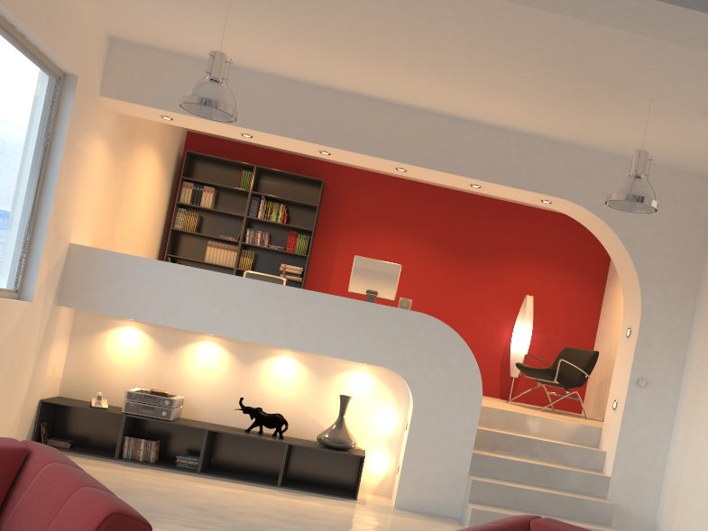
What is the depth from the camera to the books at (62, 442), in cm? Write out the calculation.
Edge pixels: (47, 441), (73, 444)
Physical span across the line of sight: about 22.7 cm
Apparent span = sqrt((73 - 47)^2 + (444 - 441)^2) = 26 px
Focal length: about 800 px
Distance = focal length * physical span / apparent span = 800 * 22.7 / 26 = 698.5 cm
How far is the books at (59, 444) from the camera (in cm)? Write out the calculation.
Edge pixels: (47, 441), (74, 444)
Physical span across the line of sight: about 23.0 cm
Apparent span = sqrt((74 - 47)^2 + (444 - 441)^2) = 27 px
Distance = focal length * physical span / apparent span = 800 * 23.0 / 27 = 681.5 cm
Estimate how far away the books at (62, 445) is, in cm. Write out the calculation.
Edge pixels: (47, 444), (72, 445)
Physical span across the line of sight: about 22.1 cm
Apparent span = sqrt((72 - 47)^2 + (445 - 444)^2) = 25 px
Distance = focal length * physical span / apparent span = 800 * 22.1 / 25 = 707.2 cm
